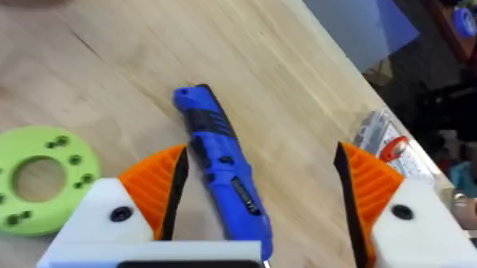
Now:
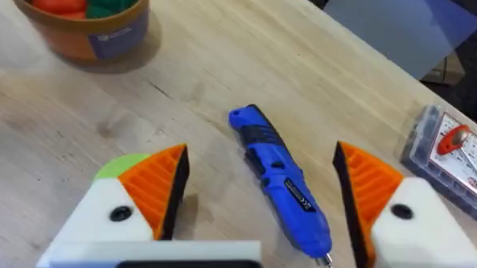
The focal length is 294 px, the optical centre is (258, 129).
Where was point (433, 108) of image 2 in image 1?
[381, 115]
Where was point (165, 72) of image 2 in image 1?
[96, 21]
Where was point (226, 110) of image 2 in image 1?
[171, 85]
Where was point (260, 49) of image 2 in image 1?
[220, 17]
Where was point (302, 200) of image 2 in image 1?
[249, 202]
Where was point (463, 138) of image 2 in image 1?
[402, 149]
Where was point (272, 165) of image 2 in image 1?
[219, 159]
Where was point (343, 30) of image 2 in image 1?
[309, 16]
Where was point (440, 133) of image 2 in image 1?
[383, 141]
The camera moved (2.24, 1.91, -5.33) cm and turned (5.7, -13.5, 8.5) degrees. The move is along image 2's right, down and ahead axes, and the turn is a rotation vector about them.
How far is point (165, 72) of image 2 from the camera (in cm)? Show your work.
Same point in image 1: (96, 21)
Lens distortion: small
Corrected for the turn = (96, 21) rotated by (-5.7, 13.5, -8.5) degrees = (170, 79)
Parallax in y = 79 - 72 = 7 px, too small to triangulate
Depth by eye ≈ 40.3 cm
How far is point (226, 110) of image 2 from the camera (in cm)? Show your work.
Same point in image 1: (171, 85)
Lens distortion: small
Corrected for the turn = (171, 85) rotated by (-5.7, 13.5, -8.5) degrees = (240, 123)
Parallax in x = 240 - 226 = 14 px
Pixels from centre = 240 - 258 = -18 px
Depth = (focal length × move right - pixels from centre × move ahead) / parallax = (294 × 2.24 - (-18) × (-5.33)) / 14 = (658.56 - 95.94) / 14 = 562.62 / 14 = 40.2 cm
